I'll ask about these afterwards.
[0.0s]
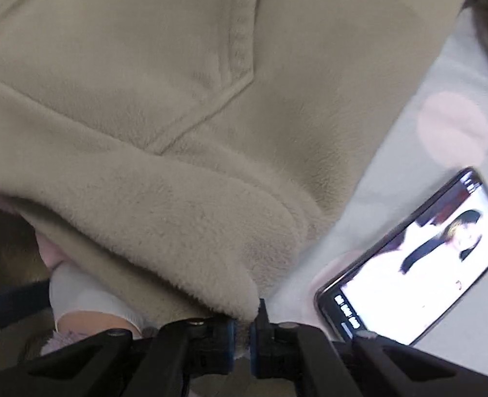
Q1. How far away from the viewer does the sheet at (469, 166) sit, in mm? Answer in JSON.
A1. {"result_mm": 242}

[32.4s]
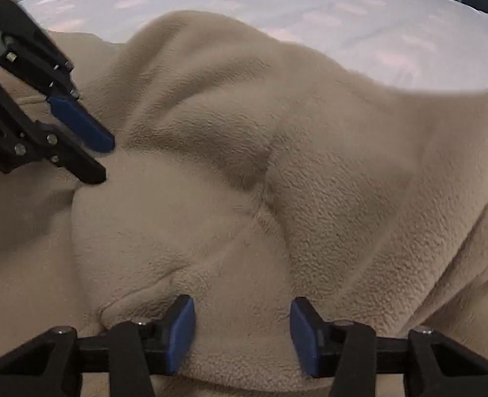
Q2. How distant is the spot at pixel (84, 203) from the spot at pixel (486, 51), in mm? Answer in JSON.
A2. {"result_mm": 849}

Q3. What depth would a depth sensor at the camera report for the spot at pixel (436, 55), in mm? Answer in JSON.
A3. {"result_mm": 556}

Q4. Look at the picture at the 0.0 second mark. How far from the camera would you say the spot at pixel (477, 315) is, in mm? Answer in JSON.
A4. {"result_mm": 234}

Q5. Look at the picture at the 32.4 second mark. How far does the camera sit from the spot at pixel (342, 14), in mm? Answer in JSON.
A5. {"result_mm": 677}

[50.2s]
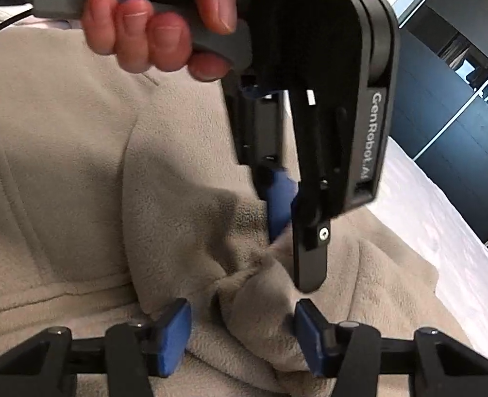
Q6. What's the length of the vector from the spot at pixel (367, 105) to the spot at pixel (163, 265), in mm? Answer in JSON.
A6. {"result_mm": 132}

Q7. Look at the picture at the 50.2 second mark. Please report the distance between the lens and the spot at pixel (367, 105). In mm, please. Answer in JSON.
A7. {"result_mm": 125}

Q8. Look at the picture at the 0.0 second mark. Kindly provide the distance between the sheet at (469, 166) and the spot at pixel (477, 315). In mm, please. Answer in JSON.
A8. {"result_mm": 117}

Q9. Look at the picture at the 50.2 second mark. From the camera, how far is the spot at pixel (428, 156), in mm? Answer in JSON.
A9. {"result_mm": 2210}

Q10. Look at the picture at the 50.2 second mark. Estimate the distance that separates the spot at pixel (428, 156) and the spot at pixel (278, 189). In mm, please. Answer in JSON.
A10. {"result_mm": 2353}

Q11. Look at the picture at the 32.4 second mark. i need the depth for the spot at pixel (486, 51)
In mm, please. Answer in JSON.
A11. {"result_mm": 645}

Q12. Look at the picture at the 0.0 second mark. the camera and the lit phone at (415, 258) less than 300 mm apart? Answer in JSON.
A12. {"result": true}

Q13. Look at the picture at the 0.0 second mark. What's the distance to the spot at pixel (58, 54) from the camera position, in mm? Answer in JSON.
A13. {"result_mm": 196}

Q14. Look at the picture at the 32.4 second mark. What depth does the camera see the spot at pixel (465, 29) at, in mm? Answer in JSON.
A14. {"result_mm": 766}

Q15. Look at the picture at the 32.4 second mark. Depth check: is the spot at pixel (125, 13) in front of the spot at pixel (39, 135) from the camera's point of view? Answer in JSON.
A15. {"result": false}

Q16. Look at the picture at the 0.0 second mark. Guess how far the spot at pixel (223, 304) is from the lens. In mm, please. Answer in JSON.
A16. {"result_mm": 115}

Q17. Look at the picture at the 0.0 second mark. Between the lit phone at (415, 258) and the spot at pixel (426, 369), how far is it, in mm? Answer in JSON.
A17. {"result_mm": 173}

